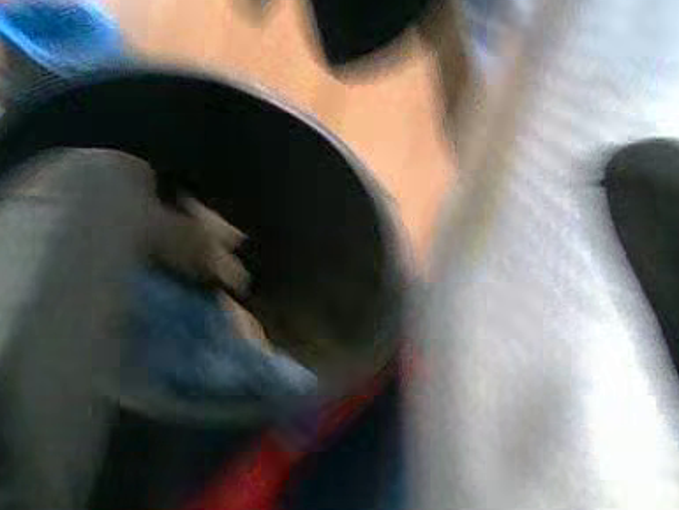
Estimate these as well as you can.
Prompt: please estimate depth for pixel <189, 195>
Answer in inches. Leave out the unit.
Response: 22.7

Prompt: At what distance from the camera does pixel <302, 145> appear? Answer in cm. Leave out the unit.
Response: 52.4

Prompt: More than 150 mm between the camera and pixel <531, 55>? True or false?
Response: true

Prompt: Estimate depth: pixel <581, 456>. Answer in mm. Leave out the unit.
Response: 188

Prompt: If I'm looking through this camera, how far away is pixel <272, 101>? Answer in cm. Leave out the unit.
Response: 52.2

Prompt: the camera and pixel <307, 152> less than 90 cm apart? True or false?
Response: true

